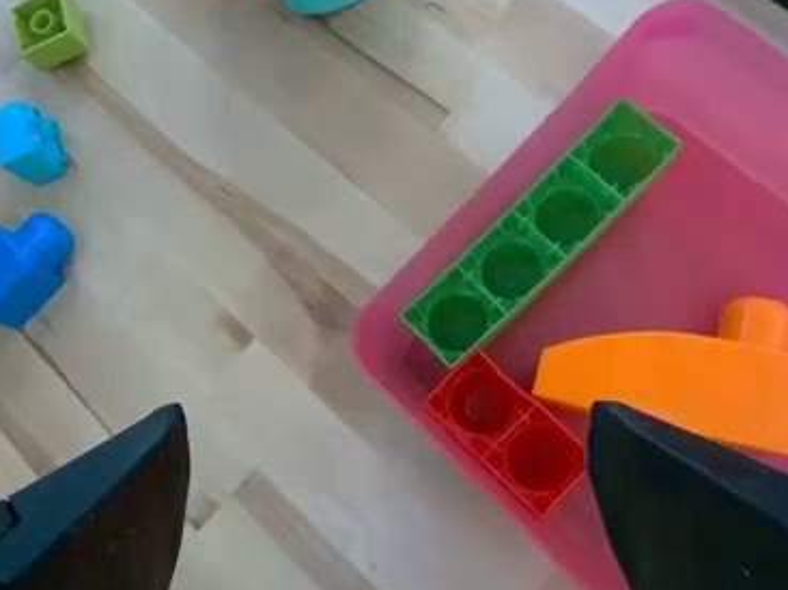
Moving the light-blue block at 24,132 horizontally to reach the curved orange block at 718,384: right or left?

Right

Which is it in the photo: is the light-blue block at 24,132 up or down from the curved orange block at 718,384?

Up

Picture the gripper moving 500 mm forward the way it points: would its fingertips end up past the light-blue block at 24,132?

Yes

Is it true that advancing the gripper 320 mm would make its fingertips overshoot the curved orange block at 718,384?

Yes

